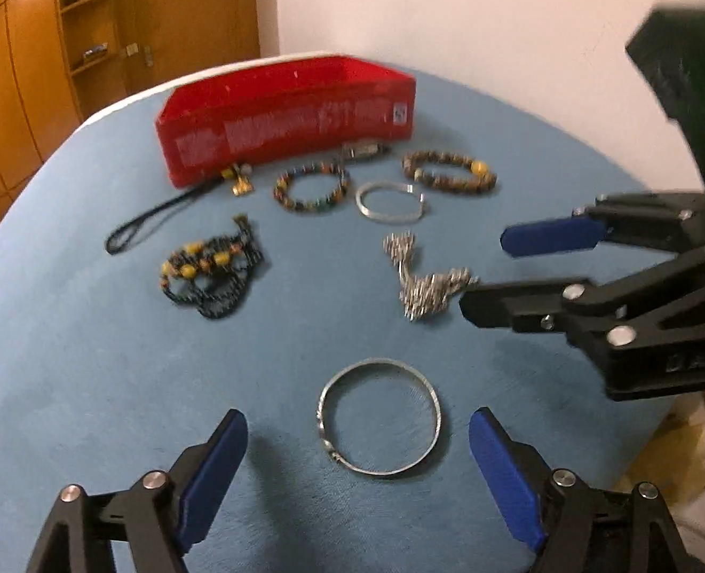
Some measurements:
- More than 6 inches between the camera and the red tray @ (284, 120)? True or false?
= true
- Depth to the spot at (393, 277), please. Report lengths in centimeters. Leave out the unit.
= 17.5
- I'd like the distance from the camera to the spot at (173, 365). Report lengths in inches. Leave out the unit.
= 5.4
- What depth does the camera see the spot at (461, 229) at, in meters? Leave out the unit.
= 0.206
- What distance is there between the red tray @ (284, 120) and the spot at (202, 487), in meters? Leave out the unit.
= 0.276
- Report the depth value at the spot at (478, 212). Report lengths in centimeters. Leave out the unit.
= 22.1
